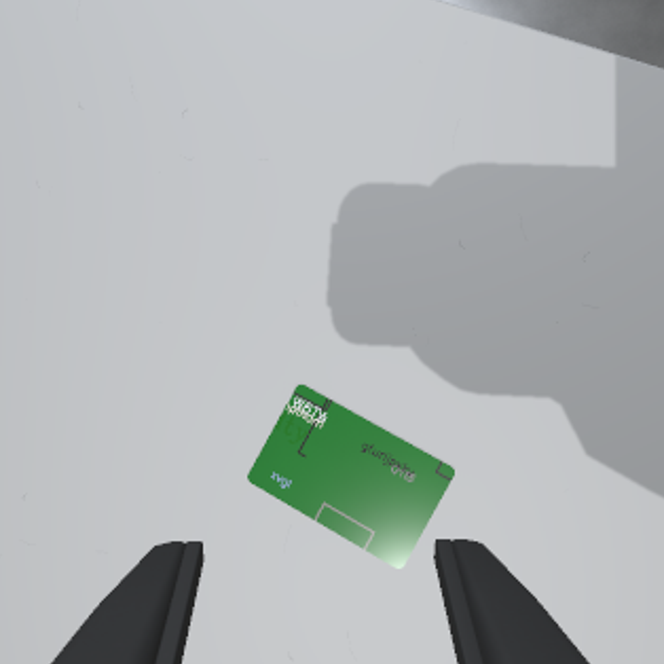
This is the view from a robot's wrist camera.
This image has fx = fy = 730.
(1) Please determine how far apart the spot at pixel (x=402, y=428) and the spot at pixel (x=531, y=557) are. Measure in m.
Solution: My estimate is 0.083 metres.
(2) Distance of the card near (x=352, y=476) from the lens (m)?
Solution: Around 0.341 metres.
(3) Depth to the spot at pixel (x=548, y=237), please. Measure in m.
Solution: Somewhere near 0.345 metres.
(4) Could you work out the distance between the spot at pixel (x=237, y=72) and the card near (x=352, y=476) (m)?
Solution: roughly 0.210 metres
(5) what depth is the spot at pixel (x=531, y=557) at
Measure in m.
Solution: Somewhere near 0.323 metres.
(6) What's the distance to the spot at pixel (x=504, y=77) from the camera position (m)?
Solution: Close to 0.361 metres.
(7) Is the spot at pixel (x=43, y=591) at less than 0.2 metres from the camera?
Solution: nope
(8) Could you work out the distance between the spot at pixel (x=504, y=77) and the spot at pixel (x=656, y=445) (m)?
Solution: The distance is about 0.186 metres.
